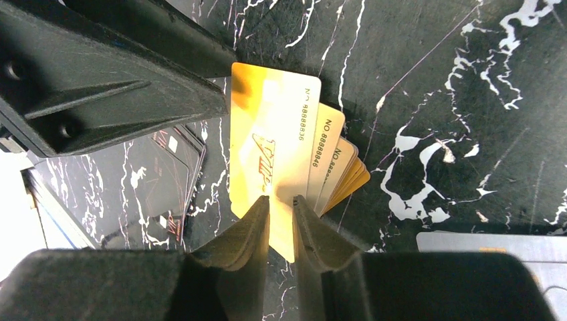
What is the distance between the camera and point (110,110) (mm)?
Answer: 133 mm.
Camera distance of point (221,113) (mm)?
Answer: 138 mm.
Which of point (193,61) or point (465,202) is the shorter distance from the camera?
Answer: Point (465,202).
Where along the depth axis is point (417,61), counting from the camera (mm)?
Answer: 110 mm.
For point (40,95) and point (224,35), whose distance to the camera is larger?
Answer: Point (224,35).
distance point (224,35) and point (40,95)
Answer in mm.
Answer: 92 mm.
Checking: how far is point (465,202) from point (110,110) (mm)?
Answer: 158 mm.
